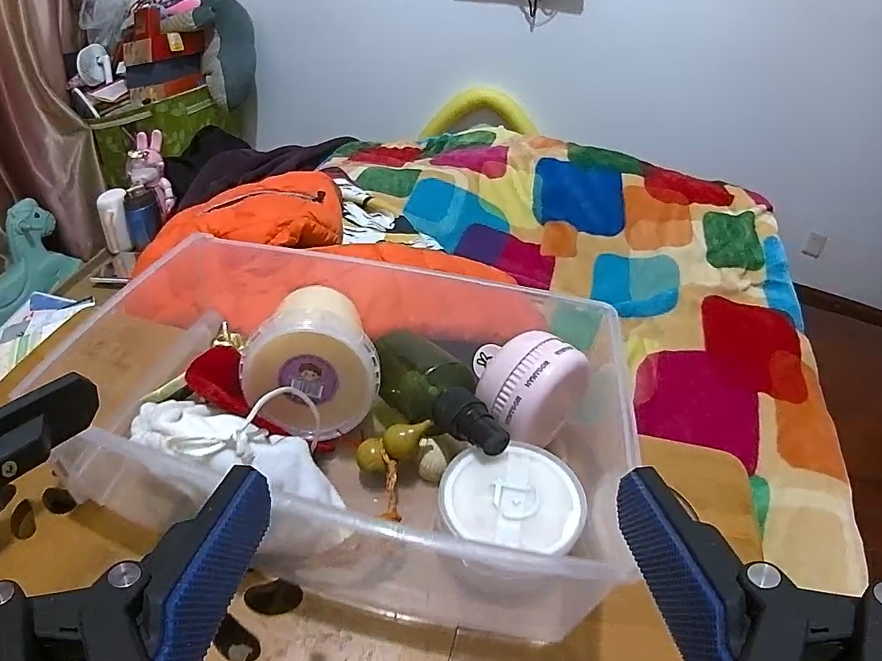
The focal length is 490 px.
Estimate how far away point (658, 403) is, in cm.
46.8
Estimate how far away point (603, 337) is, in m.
0.236
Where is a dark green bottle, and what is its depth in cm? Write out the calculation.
Position in the image: (424, 381)
Edge pixels: (422, 421), (461, 362)
Size in pixels = sqrt((461 - 422)^2 + (421 - 362)^2) = 71 px
True size: about 3.4 cm
Depth = focal length * true size / size in pixels = 490 * 3.4 / 71 = 23.5 cm
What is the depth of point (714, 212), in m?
0.628
